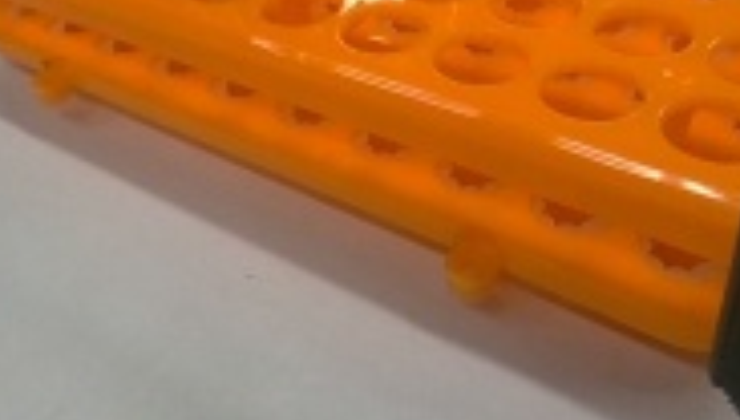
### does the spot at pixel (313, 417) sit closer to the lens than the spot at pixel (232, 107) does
Yes.

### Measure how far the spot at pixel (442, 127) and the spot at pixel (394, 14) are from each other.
Approx. 3.7 cm.

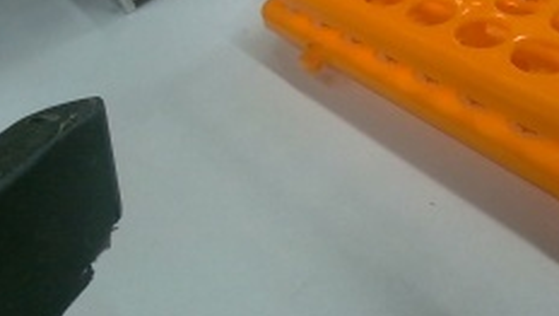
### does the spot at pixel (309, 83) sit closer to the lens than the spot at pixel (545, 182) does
No.

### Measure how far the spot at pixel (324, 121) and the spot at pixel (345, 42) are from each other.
Approx. 3.6 cm.

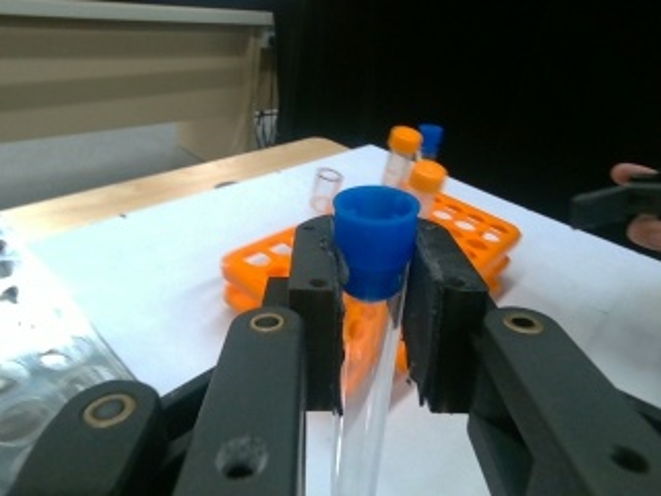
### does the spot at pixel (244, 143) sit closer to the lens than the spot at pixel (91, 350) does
No.

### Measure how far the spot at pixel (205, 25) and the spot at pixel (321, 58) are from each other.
Approx. 49.0 cm.

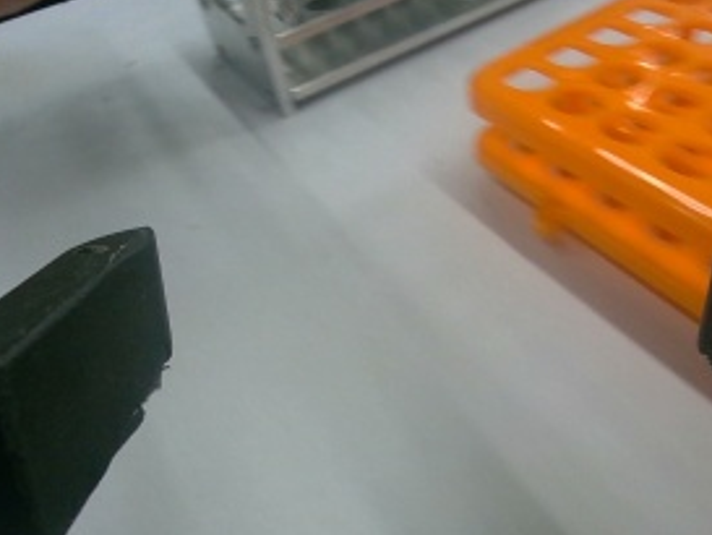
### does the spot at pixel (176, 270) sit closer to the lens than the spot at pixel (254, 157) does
Yes.

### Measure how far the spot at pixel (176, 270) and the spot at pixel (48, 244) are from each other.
Approx. 7.0 cm.

